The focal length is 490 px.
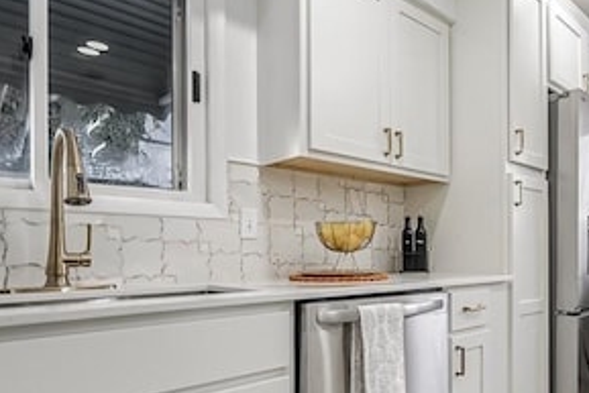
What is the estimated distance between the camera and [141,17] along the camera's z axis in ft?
6.72

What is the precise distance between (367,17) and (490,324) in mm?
1431

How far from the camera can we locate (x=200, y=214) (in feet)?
6.40

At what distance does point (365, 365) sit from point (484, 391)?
83 cm

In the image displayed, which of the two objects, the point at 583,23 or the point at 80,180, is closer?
the point at 80,180

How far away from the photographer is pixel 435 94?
236cm

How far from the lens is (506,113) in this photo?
2.15 metres

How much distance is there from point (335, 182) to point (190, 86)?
72cm

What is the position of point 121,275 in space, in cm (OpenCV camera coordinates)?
(-53, 27, 179)

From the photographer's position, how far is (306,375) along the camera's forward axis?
136 cm

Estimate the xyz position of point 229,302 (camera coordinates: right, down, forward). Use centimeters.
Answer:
(-14, 27, 128)

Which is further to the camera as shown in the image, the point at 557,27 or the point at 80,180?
the point at 557,27

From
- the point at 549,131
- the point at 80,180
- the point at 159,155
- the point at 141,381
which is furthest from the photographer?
the point at 549,131

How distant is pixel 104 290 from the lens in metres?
1.59

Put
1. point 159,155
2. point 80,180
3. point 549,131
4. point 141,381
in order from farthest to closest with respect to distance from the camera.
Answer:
point 549,131 > point 159,155 > point 80,180 > point 141,381

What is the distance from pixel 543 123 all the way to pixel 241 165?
1.51 m

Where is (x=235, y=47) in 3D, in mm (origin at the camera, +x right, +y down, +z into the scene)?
(-192, -583, 2136)

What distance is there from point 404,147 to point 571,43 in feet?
4.29

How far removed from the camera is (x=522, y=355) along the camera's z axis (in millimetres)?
2071

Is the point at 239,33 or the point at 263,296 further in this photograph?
the point at 239,33

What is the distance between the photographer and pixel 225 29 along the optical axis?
6.95 feet

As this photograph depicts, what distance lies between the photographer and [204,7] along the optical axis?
2.10m

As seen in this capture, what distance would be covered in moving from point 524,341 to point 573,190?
810mm
